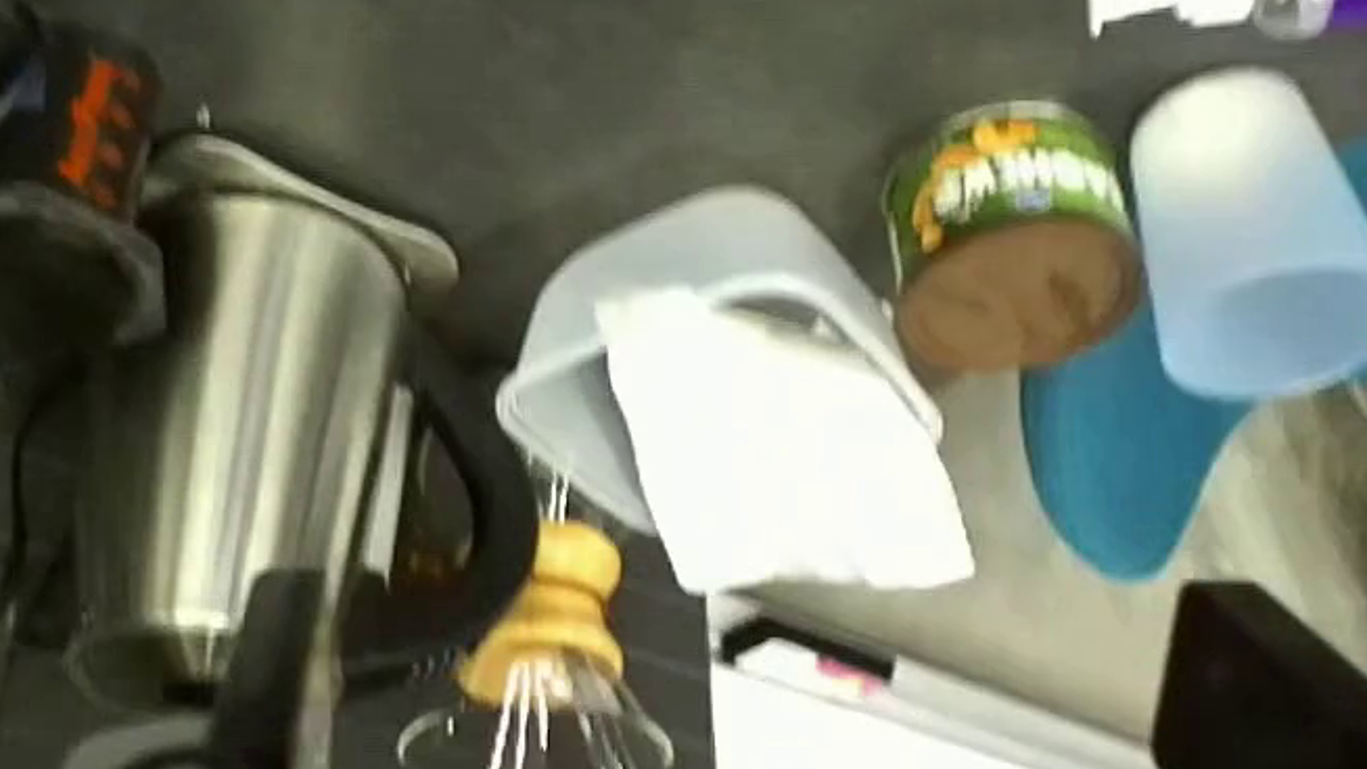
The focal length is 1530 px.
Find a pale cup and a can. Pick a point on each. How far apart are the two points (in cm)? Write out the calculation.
Pale cup: pixel (1259, 230), depth ≈ 62.1 cm
Can: pixel (1018, 178), depth ≈ 66.2 cm
Offset across the image ≈ 8.8 cm
Depth offset = 66.2 − 62.1 = 4.1 cm
Straight-line distance = √(offset across the image² + depth offset²) = √(8.8² + 4.1²) = 9.7 cm
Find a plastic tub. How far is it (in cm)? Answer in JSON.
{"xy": [663, 241], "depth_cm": 73.4}
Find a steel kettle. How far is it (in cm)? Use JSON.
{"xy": [268, 379], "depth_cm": 71.3}
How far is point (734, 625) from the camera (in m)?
1.250
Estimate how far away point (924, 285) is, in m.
0.691
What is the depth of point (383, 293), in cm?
77.4
